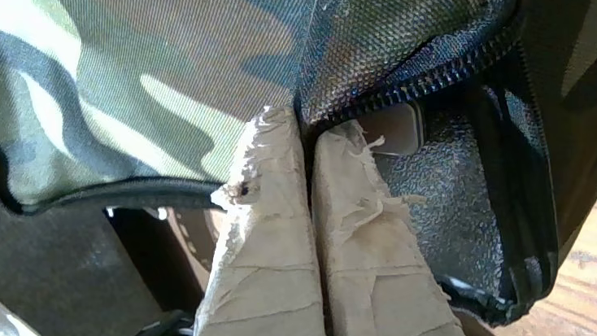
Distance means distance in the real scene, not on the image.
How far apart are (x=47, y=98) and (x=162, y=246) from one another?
79.1cm

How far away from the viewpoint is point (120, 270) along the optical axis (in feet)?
3.004

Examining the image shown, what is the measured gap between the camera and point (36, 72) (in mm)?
230

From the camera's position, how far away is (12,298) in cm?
77.0

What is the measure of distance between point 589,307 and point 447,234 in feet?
0.847

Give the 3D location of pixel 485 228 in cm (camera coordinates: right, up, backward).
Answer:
(6.6, -2.1, -19.1)

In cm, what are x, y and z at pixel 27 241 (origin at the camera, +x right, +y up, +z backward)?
(-40.7, -11.0, -75.7)

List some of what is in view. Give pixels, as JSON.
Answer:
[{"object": "zipper", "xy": [428, 75]}]

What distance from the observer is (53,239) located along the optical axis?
790 millimetres

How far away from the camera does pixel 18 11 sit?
0.209 meters

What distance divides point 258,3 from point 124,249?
0.837 m

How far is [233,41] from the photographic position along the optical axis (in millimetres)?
176

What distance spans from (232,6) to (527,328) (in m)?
0.405

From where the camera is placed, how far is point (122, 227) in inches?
35.80

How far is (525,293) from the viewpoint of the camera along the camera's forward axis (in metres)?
0.205
